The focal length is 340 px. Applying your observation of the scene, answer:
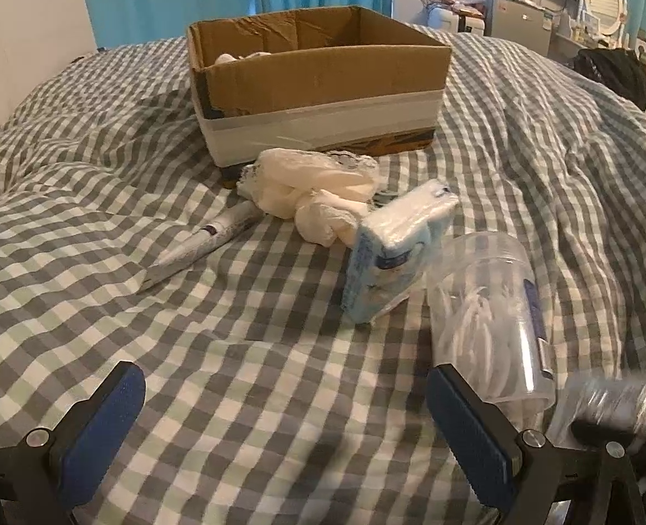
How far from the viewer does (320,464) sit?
0.129m

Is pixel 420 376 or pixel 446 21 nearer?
pixel 420 376

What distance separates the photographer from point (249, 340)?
6.68 inches

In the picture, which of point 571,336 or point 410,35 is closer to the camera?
point 571,336

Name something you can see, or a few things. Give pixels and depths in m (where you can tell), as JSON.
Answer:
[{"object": "checked blanket", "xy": [130, 276], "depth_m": 0.187}, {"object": "cardboard box", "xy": [320, 82], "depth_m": 0.228}, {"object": "bunched white cloth", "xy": [314, 194]}, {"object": "pack", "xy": [603, 401]}, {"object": "thin tube", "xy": [208, 243], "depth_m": 0.208}, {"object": "clear plastic cup", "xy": [487, 322]}]

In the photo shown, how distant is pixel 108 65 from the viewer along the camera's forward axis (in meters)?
0.517

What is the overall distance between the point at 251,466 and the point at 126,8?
4.175 ft

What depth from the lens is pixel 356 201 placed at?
7.68 inches

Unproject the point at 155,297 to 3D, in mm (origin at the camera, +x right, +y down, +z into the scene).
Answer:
(-101, 21, 190)

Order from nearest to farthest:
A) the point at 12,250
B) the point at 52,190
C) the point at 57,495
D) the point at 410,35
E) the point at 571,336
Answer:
the point at 57,495
the point at 12,250
the point at 571,336
the point at 52,190
the point at 410,35

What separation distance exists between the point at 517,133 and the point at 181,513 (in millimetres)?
422

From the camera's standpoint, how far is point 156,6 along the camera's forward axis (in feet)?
2.930

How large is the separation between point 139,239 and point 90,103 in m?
0.362

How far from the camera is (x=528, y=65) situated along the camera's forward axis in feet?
1.501

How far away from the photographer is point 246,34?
328mm

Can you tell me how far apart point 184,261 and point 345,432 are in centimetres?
13.8

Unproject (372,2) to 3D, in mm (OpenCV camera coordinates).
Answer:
(390, -1743, 1809)

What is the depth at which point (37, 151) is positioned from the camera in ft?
0.903
